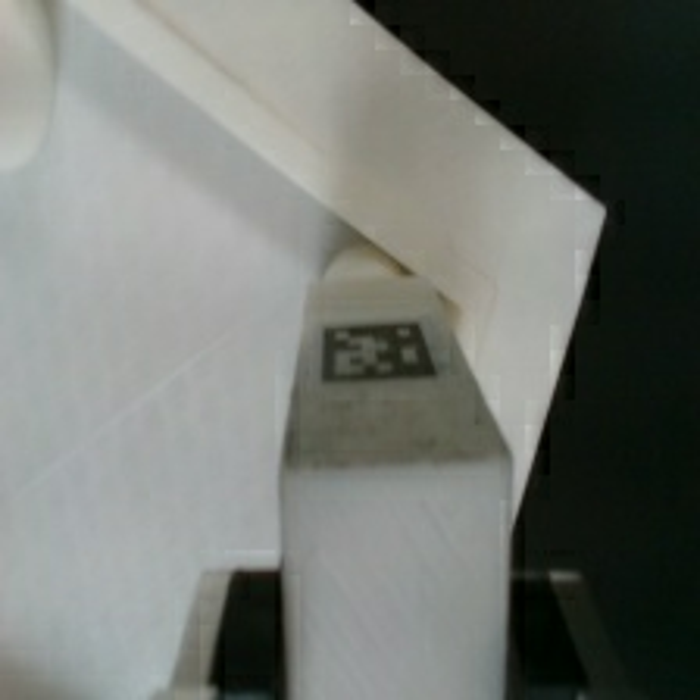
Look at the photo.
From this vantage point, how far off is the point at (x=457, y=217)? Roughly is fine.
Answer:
12 cm.
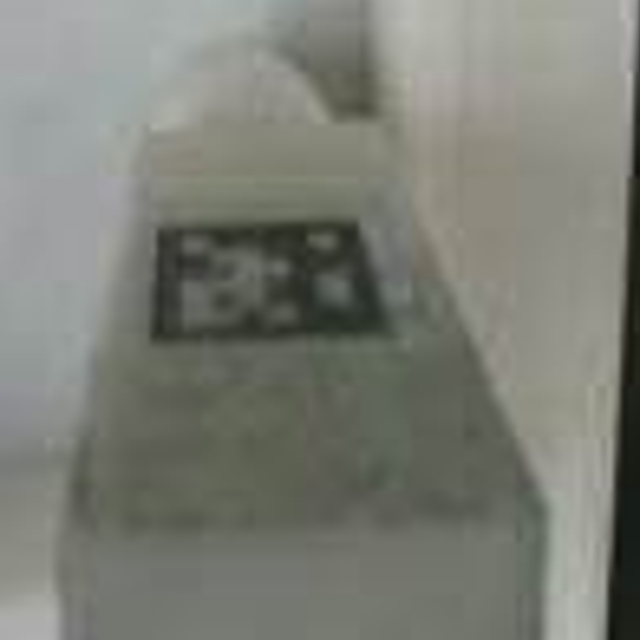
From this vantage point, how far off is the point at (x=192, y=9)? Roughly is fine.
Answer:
15 cm.
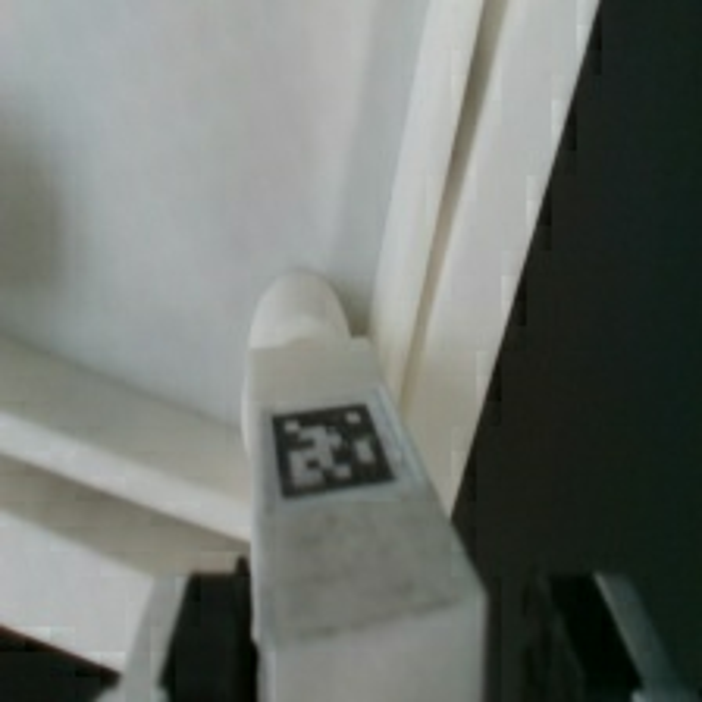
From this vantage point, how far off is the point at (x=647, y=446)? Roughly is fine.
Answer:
19 cm.
